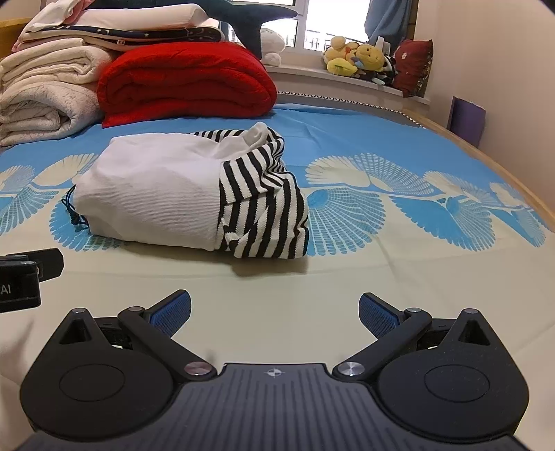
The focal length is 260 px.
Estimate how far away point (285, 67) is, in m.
1.075
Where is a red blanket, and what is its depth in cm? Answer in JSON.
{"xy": [176, 78], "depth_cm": 61.1}
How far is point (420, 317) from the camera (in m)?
0.079
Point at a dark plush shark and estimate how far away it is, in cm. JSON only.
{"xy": [245, 19], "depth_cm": 68.4}
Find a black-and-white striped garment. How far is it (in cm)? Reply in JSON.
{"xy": [263, 218], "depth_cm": 24.8}
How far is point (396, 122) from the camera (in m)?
0.990
